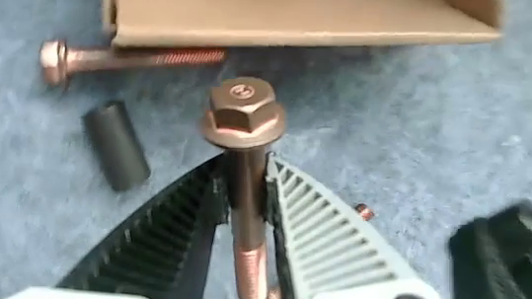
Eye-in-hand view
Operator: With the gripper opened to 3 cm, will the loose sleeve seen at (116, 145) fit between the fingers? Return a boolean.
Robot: true
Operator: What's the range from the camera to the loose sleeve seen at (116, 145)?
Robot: 18.5 cm
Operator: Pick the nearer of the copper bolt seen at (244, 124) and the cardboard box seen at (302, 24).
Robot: the copper bolt
